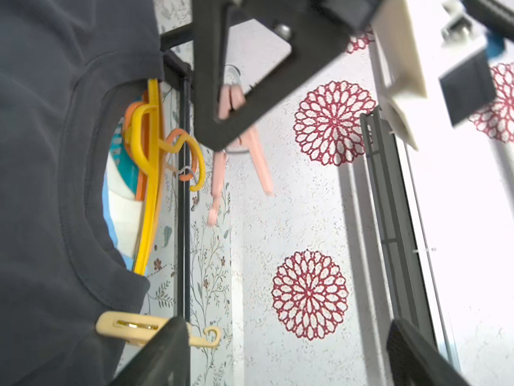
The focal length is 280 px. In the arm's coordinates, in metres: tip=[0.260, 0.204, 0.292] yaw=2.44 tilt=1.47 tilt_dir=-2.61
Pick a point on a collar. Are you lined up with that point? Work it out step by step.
Collar: pixel (82, 172)
Going straight down, the gripper lands at: (7, 361)
Offset right in the picture ≈ -0.010 m (as if seen from straight overhead; perspective puts the point's pixel right of the landing spot)
Offset up in the picture ≈ 0.106 m
Picture right, in the arm's axes = (cos(yaw), sin(yaw)) = (cos(2.44), sin(2.44)) = (-0.764, 0.645)
Picture up, in the arm's axes = (-sin(yaw), cos(yaw)) = (-0.645, -0.764)
Move = offset right × picture right + offset up × picture up = -0.010 × (-0.764, 0.645) + 0.106 × (-0.645, -0.764) = (-0.061, -0.087) m
Goal = tip + move = (0.260, 0.204) + (-0.061, -0.087) = (0.199, 0.117) m
Length of the move = √((-0.061)² + (-0.087)²) = 0.106 m
Lined up (within 0.02 m)? 0.106 ≥ 0.02, so no
